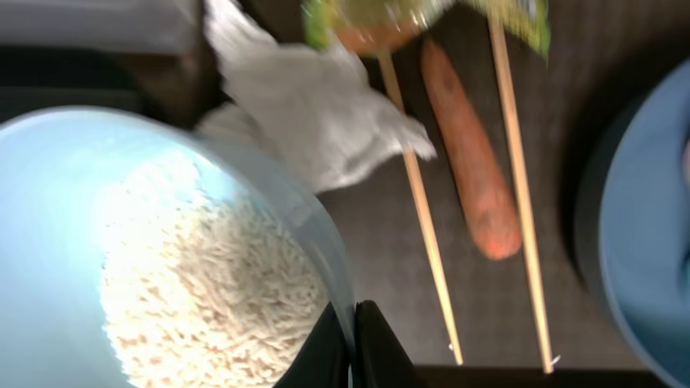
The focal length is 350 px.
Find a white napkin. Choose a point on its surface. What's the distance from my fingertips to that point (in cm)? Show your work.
Where the fingertips would meet: pixel (344, 318), depth ≈ 9.5 cm
White napkin: pixel (309, 114), depth ≈ 19.7 cm
Forward = object depth - fingertip depth = 19.7 - 9.5 = 10.2 cm
Right of the fingertips ≈ -2.0 cm
Down from the fingertips ≈ -7.9 cm
Total distance = sqrt(forward^2 + right^2 + down^2) = sqrt(10.2^2 + (-2.0)^2 + (-7.9)^2) = 13.1 cm
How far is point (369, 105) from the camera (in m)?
0.194
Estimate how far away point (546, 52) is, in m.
0.218
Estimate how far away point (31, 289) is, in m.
0.114
